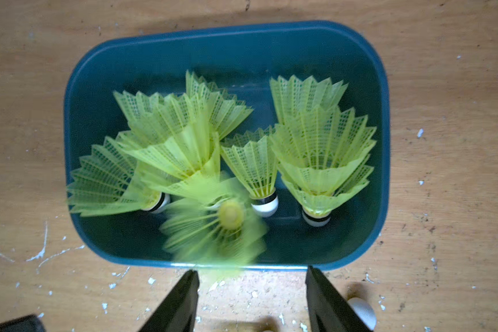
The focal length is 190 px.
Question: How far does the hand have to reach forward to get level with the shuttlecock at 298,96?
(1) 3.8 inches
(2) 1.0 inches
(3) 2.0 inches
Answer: (1)

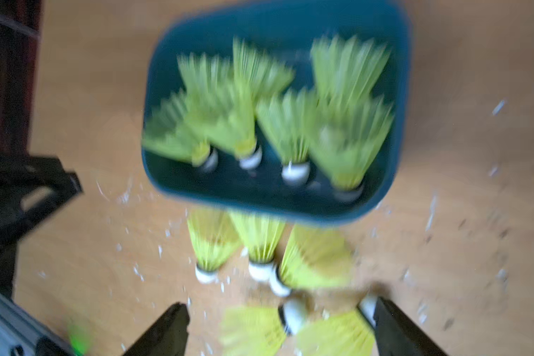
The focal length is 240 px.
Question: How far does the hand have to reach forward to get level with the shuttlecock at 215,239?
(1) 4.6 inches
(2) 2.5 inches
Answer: (1)

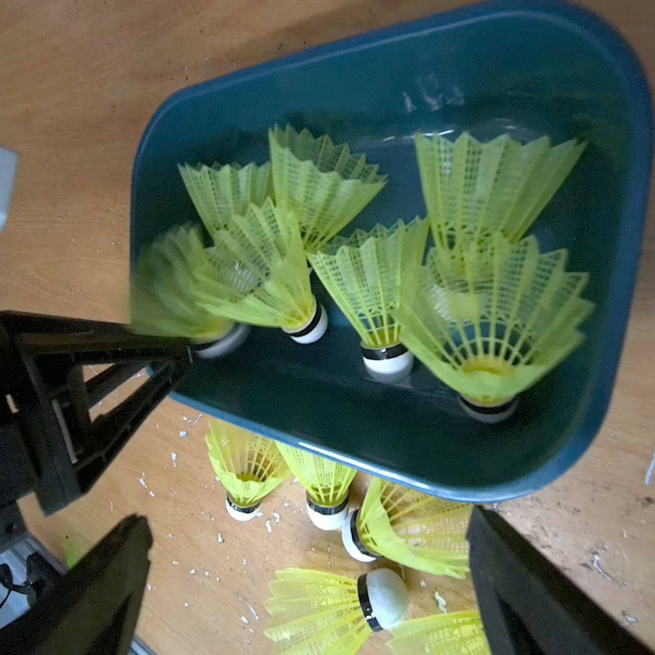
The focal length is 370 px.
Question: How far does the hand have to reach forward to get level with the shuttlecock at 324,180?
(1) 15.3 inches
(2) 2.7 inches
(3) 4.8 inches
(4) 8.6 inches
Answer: (3)

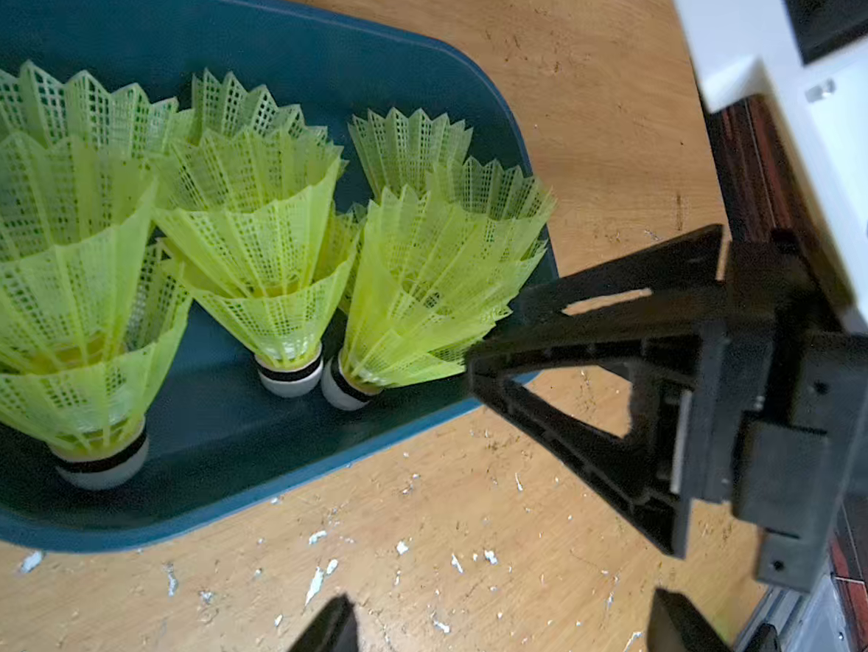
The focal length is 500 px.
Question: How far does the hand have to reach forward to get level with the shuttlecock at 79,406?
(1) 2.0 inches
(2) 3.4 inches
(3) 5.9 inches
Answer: (1)

